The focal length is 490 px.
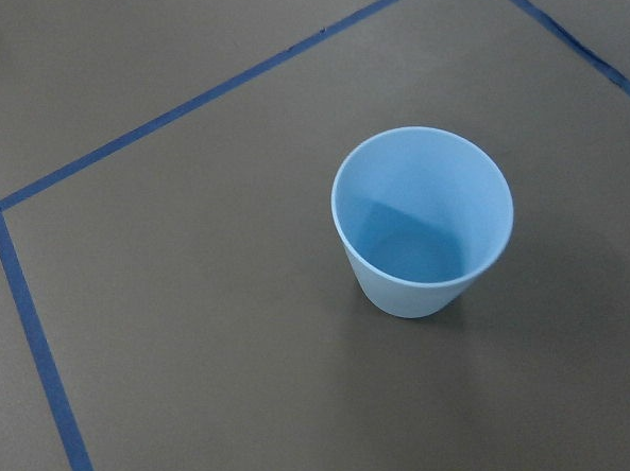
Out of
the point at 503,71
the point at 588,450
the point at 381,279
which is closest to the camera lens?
the point at 381,279

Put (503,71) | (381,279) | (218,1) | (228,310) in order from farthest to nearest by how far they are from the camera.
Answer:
(218,1)
(503,71)
(228,310)
(381,279)

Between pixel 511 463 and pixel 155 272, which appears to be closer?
pixel 511 463

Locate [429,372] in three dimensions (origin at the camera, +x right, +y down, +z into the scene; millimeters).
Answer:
(61, 73, 263)

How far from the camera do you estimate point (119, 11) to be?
16.00 inches

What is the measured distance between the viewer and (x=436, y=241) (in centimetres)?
28.2

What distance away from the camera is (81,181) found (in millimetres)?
337

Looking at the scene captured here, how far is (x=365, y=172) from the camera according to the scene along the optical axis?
0.24 m

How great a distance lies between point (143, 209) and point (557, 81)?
0.29 meters

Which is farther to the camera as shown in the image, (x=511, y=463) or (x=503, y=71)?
(x=503, y=71)

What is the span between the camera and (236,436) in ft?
0.85

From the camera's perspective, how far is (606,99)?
32.5cm

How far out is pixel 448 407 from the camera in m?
0.26

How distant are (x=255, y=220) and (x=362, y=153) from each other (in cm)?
10.5

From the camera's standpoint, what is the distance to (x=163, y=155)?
1.115 feet

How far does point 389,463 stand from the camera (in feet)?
0.81

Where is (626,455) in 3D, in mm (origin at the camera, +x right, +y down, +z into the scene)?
(151, 107, 238)

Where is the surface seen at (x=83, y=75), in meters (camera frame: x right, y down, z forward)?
(-0.178, -0.123, 0.379)

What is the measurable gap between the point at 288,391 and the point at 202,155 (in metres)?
0.17

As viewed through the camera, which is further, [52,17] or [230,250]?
[52,17]

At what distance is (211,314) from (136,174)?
116 millimetres

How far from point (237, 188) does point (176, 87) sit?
103 millimetres

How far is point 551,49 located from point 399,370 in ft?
0.83
